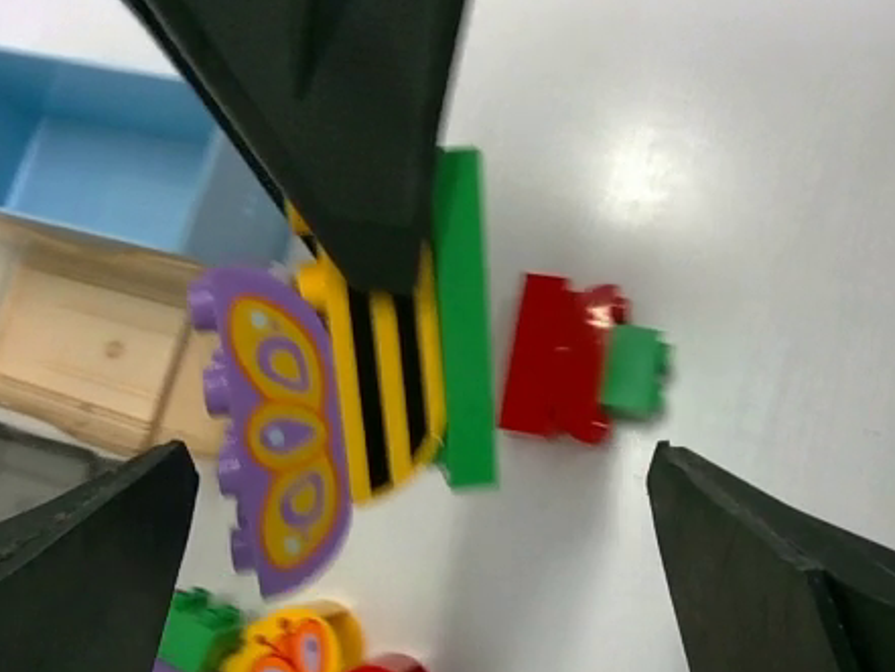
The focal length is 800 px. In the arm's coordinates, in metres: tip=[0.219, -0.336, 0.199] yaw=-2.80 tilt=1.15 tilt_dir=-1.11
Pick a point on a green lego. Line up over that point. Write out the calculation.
Green lego: at (467, 455)
Going straight down, the gripper lands at: (418, 465)
Gap right in the image ≈ 0.008 m
Gap up in the image ≈ 0.001 m
Image right, in the arm's axes = (cos(yaw), sin(yaw)) = (cos(-2.80), sin(-2.80)) = (-0.942, -0.335)
Image up, in the arm's axes = (-sin(yaw), cos(yaw)) = (0.335, -0.942)
Move = gap right · image right + gap up · image up = 0.008 · (-0.942, -0.335) + 0.001 · (0.335, -0.942) = (-0.007, -0.004) m
Target = tip + move = (0.219, -0.336) + (-0.007, -0.004) = (0.212, -0.340) m
Length of the move = √((-0.007)² + (-0.004)²) = 0.008 m
Lined up before moving (within 0.02 m)? 0.008 < 0.02, so yes
